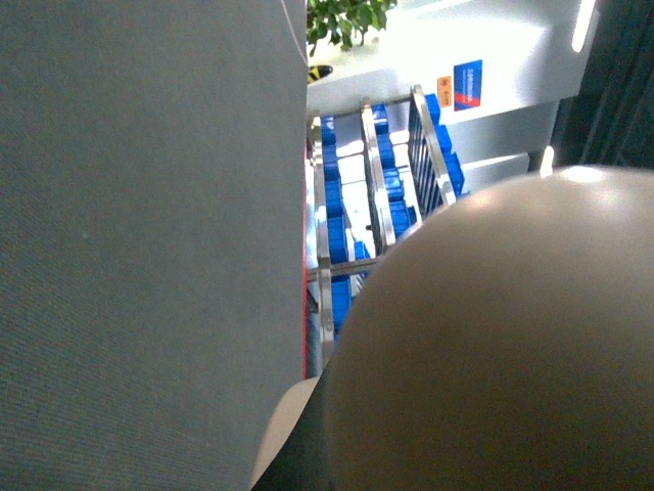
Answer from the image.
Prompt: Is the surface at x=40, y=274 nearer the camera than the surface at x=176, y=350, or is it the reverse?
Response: surface at x=40, y=274

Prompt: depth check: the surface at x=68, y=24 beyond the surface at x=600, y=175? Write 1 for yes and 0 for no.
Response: 1

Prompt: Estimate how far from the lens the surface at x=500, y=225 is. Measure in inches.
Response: 3

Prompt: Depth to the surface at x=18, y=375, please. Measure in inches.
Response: 8

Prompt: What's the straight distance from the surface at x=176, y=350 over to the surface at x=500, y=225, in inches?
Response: 12

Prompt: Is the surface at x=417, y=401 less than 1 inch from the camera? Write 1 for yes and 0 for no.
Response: 0

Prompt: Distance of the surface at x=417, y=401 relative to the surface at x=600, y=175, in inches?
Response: 2

